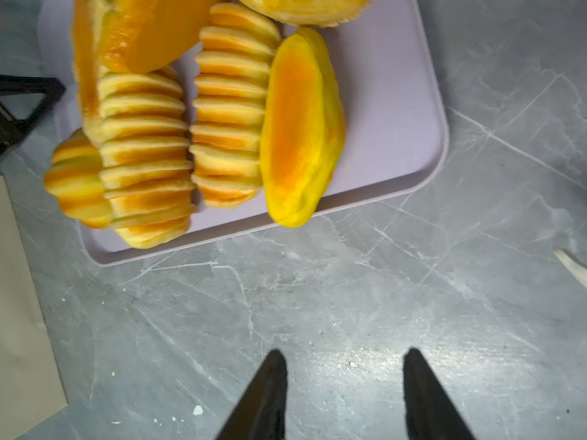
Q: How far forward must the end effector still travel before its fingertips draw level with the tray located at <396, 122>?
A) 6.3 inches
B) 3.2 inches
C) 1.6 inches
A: A)
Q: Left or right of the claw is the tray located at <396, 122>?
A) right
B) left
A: A)
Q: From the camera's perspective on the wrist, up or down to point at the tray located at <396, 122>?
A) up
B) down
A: A)
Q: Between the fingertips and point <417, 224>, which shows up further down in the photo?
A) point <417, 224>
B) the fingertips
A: B)
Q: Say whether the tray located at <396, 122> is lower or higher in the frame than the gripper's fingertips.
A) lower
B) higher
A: B)
